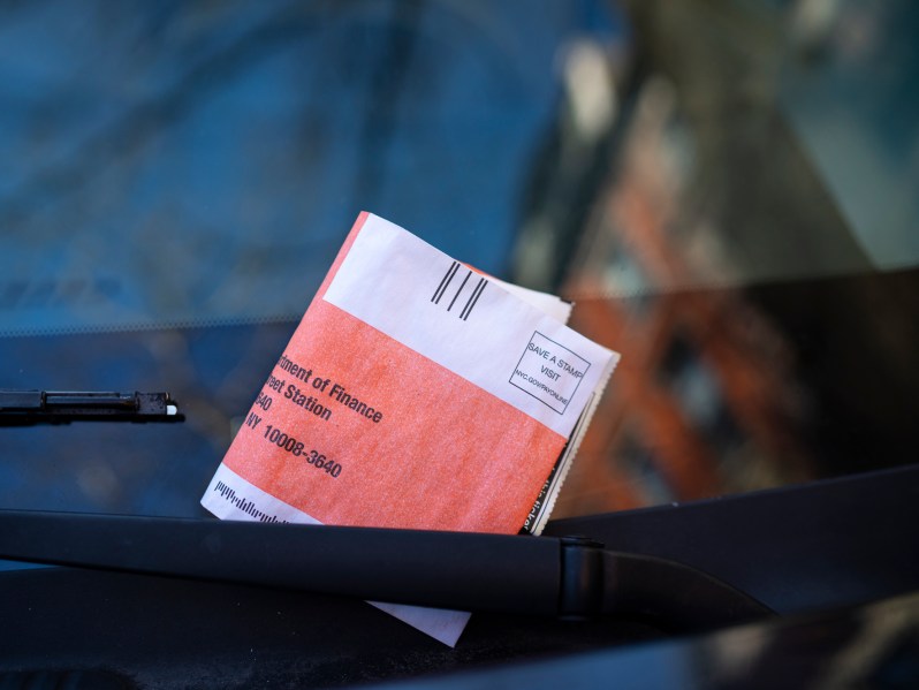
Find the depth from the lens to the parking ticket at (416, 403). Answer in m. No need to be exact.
0.42 m

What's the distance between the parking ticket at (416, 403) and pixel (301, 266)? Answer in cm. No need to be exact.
6 cm

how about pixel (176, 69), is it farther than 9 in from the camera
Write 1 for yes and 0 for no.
1

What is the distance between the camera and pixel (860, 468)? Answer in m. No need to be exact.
0.45 m

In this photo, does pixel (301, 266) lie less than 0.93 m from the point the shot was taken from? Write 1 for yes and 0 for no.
1

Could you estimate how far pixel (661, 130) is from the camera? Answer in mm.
454 mm

